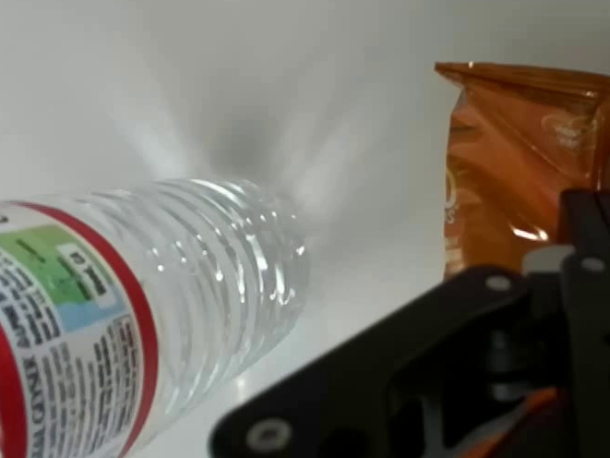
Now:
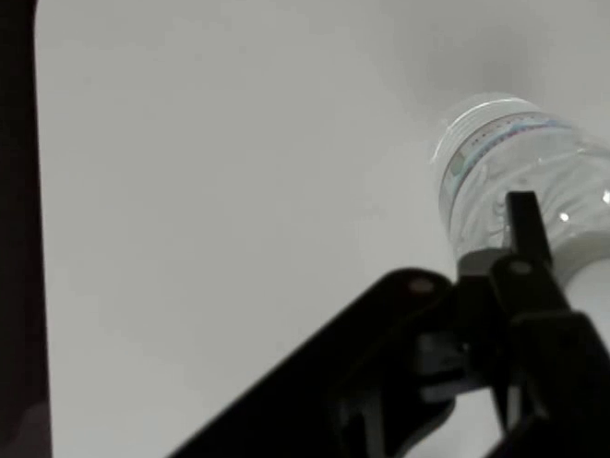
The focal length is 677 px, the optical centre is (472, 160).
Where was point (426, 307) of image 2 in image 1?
on the gripper
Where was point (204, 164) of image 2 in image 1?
out of view
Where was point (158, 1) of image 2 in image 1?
out of view
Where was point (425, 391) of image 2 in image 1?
on the gripper
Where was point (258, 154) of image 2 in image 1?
out of view
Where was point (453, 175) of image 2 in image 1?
moved
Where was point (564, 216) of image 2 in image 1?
moved
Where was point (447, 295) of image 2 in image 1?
on the gripper
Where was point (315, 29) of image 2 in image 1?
out of view
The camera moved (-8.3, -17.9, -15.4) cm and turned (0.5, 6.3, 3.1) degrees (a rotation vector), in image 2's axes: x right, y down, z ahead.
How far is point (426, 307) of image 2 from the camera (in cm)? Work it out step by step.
Same point in image 1: it moves with the camera, so can't triangulate
Depth by eye: about 11.3 cm
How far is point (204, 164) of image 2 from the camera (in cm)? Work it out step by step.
Same point in image 1: out of view, so can't triangulate
Depth by eye: about 38.0 cm
